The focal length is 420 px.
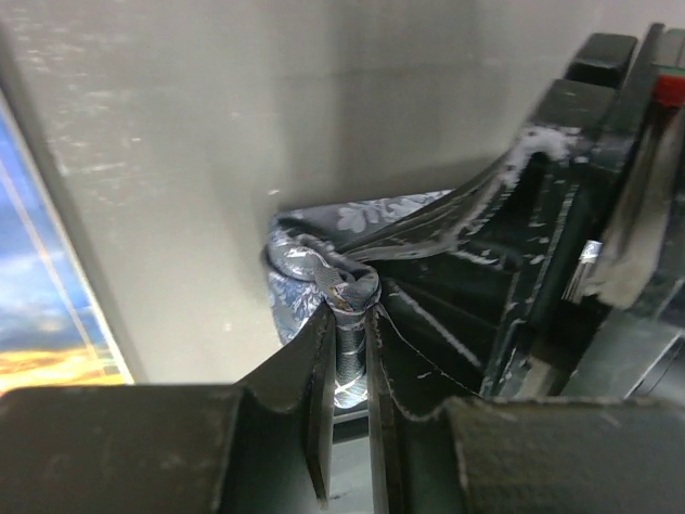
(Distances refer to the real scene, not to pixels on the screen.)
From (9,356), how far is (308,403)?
16.8cm

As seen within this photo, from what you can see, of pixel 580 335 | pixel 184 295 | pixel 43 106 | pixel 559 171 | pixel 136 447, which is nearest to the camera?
pixel 136 447

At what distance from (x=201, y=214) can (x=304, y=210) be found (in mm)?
40

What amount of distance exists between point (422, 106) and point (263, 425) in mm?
144

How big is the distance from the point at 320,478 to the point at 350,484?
257 mm

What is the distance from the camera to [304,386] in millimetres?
78

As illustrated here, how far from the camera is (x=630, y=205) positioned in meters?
0.07

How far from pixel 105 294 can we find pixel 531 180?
16.9 cm

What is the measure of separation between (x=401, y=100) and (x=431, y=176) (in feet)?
0.12

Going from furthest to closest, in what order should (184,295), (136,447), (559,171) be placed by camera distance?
(184,295) → (559,171) → (136,447)

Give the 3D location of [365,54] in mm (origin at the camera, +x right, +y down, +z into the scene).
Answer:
(8, -70, 146)

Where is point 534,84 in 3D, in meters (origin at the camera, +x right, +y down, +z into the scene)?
(0.076, -0.068, 0.165)

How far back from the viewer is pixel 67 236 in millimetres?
157

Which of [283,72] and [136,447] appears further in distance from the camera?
[283,72]

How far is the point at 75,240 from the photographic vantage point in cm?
16.1

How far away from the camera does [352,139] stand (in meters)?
0.16

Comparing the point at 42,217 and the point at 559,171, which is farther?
the point at 42,217

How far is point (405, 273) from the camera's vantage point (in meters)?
0.14

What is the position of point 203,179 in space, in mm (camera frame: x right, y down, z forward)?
(-52, -29, 159)

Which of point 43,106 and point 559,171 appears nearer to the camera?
point 559,171

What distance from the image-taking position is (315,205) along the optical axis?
17.5cm

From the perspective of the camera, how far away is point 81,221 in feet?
0.52

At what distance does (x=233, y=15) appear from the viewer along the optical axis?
0.431 feet
